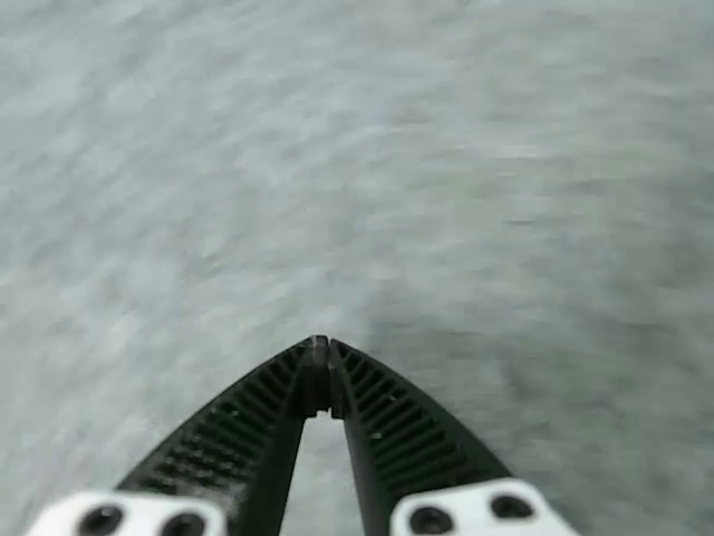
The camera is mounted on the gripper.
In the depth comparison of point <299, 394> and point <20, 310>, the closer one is point <299, 394>.
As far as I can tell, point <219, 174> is 0.18 m from the camera.
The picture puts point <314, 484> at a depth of 0.15 m.
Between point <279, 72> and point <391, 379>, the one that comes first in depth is point <391, 379>.
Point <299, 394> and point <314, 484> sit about 0.05 m from each other.
